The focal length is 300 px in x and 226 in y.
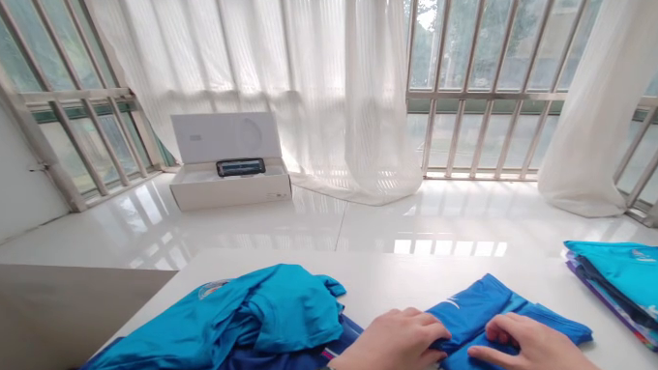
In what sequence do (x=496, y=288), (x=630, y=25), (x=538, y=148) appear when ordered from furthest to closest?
(x=538, y=148), (x=630, y=25), (x=496, y=288)

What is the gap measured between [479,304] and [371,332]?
0.202 meters

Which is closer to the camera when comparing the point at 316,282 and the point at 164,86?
the point at 316,282

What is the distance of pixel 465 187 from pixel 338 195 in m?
0.556

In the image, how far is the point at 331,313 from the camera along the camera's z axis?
0.417 m

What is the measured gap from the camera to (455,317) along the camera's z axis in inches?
16.26

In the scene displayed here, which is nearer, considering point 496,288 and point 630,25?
point 496,288

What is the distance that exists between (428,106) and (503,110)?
274 millimetres

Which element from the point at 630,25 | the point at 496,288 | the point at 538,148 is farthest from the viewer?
the point at 538,148

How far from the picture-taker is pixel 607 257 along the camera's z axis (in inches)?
17.17

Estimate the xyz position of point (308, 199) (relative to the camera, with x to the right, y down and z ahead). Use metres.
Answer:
(-0.085, 0.091, 1.393)

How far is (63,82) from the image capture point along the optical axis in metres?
1.126

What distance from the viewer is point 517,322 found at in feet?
1.146

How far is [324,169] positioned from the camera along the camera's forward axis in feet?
3.824

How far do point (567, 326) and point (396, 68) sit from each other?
950mm

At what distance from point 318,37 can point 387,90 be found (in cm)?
29.1

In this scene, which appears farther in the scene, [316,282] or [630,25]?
[630,25]

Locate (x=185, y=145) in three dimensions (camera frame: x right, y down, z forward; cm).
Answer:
(-50.0, -18.2, 114.8)

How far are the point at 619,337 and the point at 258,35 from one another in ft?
4.150

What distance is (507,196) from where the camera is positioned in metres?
1.166

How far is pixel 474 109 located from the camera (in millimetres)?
1042

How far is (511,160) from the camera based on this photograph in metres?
1.114

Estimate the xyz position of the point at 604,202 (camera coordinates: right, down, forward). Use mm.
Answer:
(869, 70, 838)
